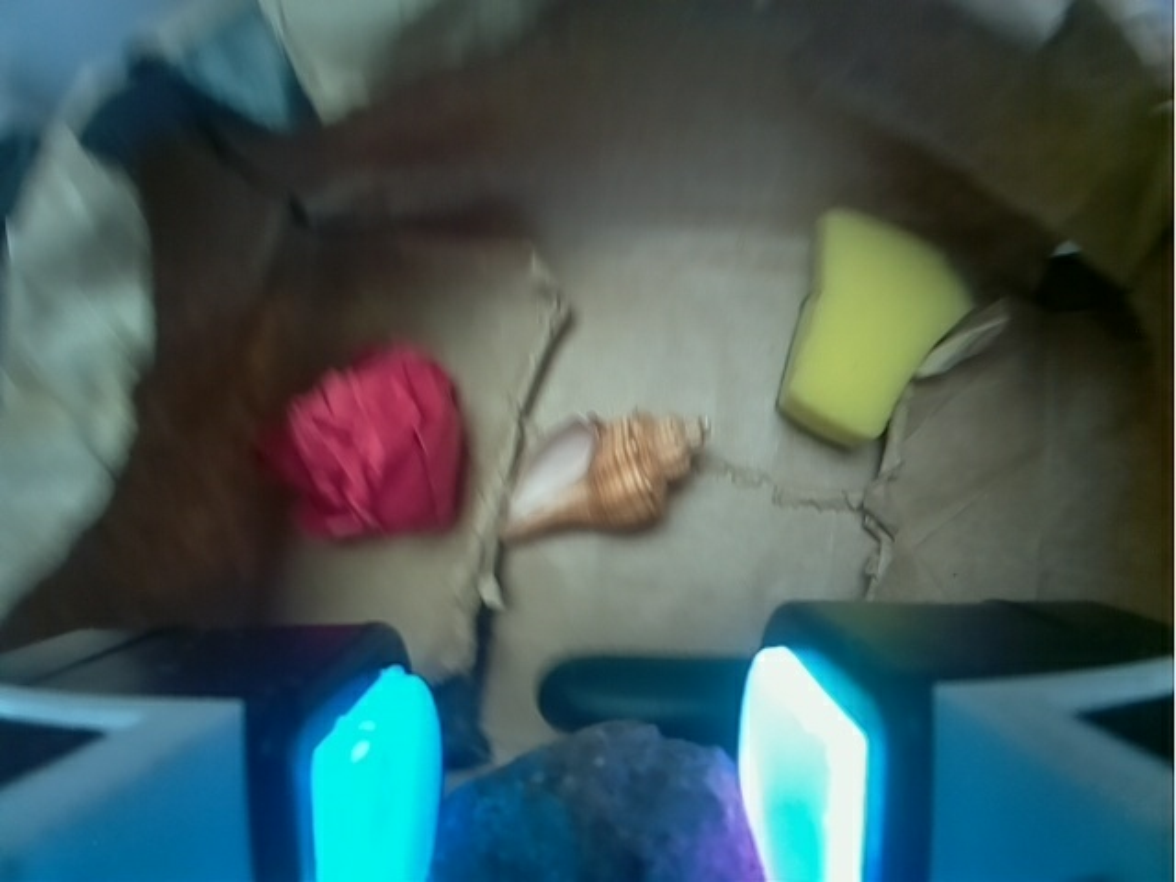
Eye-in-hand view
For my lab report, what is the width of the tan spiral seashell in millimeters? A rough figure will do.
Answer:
Something like 29 mm.
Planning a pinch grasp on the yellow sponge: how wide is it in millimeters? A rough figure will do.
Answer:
Probably around 35 mm.
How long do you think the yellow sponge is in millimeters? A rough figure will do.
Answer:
It comes to about 59 mm.
